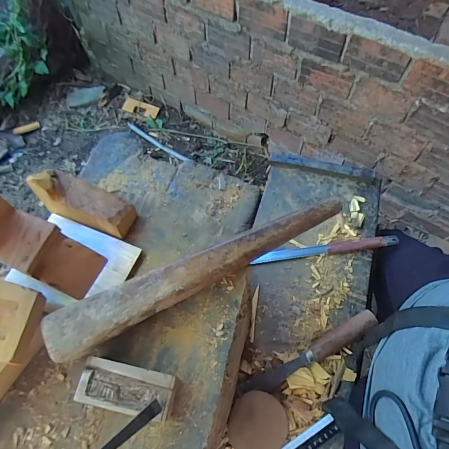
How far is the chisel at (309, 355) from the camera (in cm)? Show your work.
Edges: (239, 393), (374, 314)
Real size across the line of sight: about 26.1 cm
Size in the image = sqrt((374 - 239)^2 + (393 - 314)^2) = 156 px
Focal length: about 340 px
Distance = focal length * real size / size in the image = 340 * 26.1 / 156 = 56.9 cm
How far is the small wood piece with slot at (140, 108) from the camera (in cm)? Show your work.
Edges: (123, 103), (158, 114)
Real size across the line of sight: about 18.3 cm
Size in the image = sqrt((158 - 123)^2 + (114 - 103)^2) = 37 px
Distance = focal length * real size / size in the image = 340 * 18.3 / 37 = 168.2 cm
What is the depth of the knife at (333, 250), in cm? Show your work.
Edges: (254, 260), (399, 240)
Real size across the line of sight: about 28.7 cm
Size in the image = sqrt((399 - 254)^2 + (260 - 240)^2) = 146 px
Distance = focal length * real size / size in the image = 340 * 28.7 / 146 = 66.8 cm
